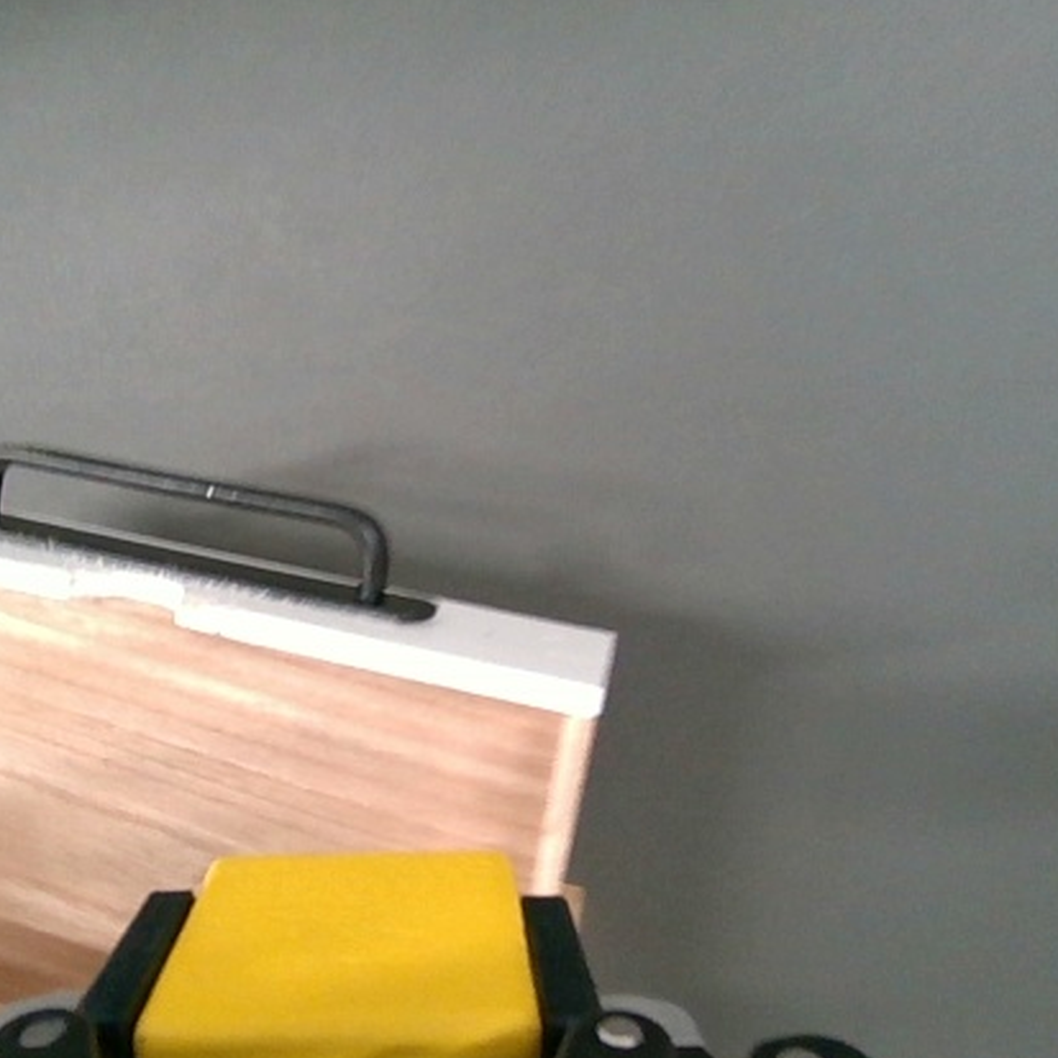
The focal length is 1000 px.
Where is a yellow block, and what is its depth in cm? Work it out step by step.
Pixel: (339, 1028)
Opposite edges: (137, 1036), (539, 1036)
Size in pixels = 539 - 137 = 402 px
True size ≈ 4.8 cm
Depth = focal length × true size / size in pixels = 1000 × 4.8 / 402 = 11.9 cm
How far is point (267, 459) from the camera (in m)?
0.493
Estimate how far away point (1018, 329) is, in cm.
40.2
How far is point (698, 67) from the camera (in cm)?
40.5
